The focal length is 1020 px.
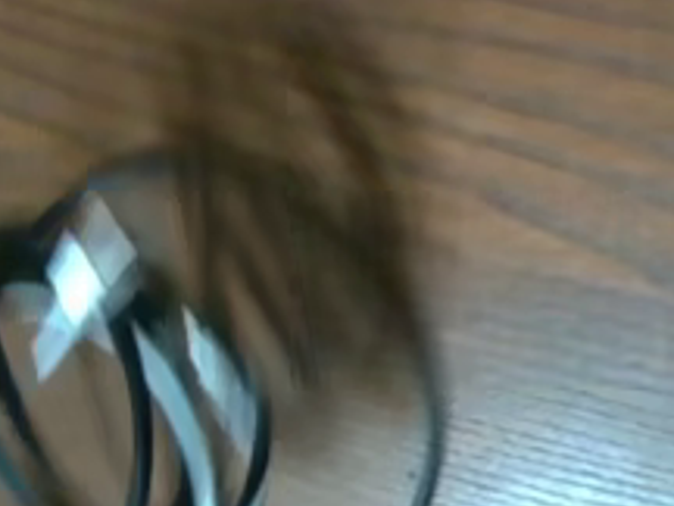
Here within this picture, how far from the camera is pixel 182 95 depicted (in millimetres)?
346

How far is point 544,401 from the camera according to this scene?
28.7 centimetres

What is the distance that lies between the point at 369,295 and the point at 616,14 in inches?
4.32

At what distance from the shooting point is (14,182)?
0.39 metres

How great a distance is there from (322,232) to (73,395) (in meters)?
0.12

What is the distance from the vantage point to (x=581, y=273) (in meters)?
0.28

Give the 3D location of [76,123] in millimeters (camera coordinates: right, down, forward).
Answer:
(-88, -44, 369)

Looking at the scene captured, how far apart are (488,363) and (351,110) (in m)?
0.09

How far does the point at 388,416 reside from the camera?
12.35 inches

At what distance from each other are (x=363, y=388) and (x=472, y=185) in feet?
0.24

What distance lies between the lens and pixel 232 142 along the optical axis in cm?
33.7

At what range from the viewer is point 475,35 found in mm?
293

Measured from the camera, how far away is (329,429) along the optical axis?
32.5cm

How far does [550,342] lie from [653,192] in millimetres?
52

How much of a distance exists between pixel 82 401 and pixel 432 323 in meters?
0.14

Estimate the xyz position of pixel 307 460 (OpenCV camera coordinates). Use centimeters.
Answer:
(-0.9, 6.8, 33.0)

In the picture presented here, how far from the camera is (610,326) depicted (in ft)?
0.91

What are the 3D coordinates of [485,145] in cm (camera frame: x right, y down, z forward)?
(4.3, -3.1, 29.3)
